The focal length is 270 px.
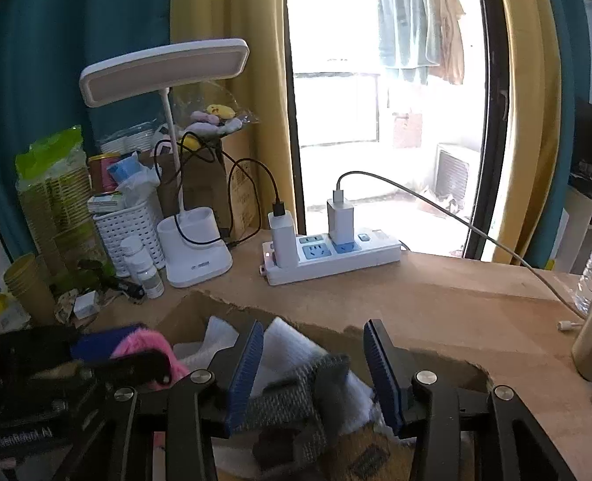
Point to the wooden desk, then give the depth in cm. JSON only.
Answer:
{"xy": [449, 301], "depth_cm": 28.1}

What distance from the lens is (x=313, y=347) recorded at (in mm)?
176

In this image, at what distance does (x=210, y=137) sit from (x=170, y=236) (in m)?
0.173

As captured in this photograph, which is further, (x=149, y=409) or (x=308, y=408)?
(x=308, y=408)

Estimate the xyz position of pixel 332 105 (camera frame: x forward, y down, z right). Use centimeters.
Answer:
(177.6, -98.0, 24.8)

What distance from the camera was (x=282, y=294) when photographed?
33.2 cm

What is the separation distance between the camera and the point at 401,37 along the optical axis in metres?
1.131

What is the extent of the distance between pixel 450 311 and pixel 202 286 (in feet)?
1.052

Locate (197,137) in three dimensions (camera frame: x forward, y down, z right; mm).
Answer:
(401, -168, -162)

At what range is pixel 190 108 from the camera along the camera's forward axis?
415mm

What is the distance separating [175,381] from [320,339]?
0.353 feet

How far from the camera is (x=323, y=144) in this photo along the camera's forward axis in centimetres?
196.4

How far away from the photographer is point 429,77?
1.197 metres

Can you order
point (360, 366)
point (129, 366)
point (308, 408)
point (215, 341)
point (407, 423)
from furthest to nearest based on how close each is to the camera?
point (215, 341) > point (360, 366) > point (308, 408) > point (129, 366) > point (407, 423)

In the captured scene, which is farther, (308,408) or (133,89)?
(133,89)

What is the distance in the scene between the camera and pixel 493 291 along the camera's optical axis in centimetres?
27.8

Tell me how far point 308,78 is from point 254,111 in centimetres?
158.8

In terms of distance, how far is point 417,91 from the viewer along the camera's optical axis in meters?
1.302

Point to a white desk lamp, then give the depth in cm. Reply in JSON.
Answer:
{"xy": [194, 257], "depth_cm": 38.9}
